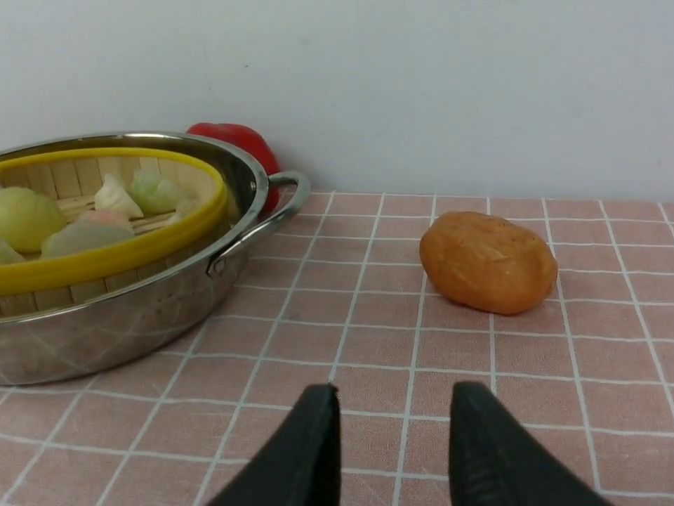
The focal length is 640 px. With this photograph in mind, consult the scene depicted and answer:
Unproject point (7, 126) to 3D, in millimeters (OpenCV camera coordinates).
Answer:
(-297, -114, 588)

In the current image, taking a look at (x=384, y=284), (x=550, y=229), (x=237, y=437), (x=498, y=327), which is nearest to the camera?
(x=237, y=437)

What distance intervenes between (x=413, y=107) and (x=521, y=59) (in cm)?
8.9

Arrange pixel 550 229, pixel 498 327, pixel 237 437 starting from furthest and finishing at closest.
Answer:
pixel 550 229, pixel 498 327, pixel 237 437

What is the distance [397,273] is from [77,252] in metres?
0.204

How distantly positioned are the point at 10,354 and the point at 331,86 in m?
0.308

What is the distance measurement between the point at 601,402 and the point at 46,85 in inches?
19.65

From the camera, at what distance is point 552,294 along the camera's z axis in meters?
0.407

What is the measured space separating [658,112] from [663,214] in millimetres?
79

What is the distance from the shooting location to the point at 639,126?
487 mm

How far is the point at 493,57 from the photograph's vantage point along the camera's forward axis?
47.7cm

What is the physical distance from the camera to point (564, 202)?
51.9 cm

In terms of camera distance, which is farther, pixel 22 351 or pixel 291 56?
pixel 291 56

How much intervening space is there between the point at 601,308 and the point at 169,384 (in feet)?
0.859

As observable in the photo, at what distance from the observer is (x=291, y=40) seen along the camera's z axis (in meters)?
0.496

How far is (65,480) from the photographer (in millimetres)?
297

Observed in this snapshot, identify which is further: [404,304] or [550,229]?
[550,229]

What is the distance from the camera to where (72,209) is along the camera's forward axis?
0.462m

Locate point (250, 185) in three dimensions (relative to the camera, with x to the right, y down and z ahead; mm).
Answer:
(-55, -43, 412)

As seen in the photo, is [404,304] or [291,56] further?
[291,56]

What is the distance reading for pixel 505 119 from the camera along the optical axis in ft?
1.649

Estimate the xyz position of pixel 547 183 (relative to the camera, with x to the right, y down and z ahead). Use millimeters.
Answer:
(176, -58, 528)

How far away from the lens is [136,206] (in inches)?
18.10
